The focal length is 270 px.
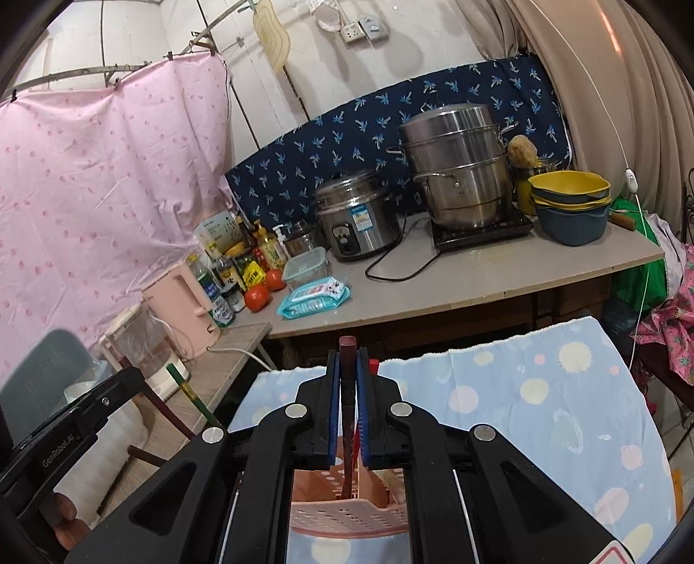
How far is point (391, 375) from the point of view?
0.434m

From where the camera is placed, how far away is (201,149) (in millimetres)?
919

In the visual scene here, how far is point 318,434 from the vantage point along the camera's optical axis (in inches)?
2.76

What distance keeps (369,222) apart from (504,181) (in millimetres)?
418

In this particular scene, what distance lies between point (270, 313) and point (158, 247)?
0.486m

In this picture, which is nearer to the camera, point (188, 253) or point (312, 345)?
point (312, 345)

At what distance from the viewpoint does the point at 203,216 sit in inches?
40.65

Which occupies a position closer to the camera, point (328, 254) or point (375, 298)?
point (375, 298)

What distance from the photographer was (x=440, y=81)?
702 mm

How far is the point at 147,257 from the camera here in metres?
0.717

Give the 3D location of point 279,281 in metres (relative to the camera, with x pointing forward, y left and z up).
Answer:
(0.901, 0.238, 0.035)

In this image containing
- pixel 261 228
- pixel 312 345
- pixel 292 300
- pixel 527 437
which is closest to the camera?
pixel 527 437

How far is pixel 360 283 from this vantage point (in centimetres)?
72.2

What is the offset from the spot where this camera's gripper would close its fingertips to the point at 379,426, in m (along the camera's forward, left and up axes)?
(-0.058, -0.008, -0.003)

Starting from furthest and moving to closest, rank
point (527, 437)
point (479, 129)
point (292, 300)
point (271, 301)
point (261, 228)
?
point (261, 228)
point (271, 301)
point (292, 300)
point (479, 129)
point (527, 437)

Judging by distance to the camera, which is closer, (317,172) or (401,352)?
(401,352)

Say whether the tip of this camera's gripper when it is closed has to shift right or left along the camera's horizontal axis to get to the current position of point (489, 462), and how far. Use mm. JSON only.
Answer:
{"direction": "right", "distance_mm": 33}

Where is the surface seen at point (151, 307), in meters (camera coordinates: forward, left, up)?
(0.580, 0.531, -0.042)

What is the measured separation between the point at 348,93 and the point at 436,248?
757 mm

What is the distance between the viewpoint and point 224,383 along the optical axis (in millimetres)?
507

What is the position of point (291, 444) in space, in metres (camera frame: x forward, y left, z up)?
(0.065, 0.016, -0.043)

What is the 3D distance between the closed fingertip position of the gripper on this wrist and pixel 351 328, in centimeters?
57.4

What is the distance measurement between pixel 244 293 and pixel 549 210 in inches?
35.74

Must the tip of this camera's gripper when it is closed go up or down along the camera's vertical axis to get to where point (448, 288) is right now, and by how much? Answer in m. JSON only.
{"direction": "up", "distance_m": 0.044}

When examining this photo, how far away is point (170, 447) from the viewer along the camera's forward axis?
368 mm

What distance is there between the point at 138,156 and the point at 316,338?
96.9 centimetres

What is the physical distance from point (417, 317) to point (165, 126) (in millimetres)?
1171
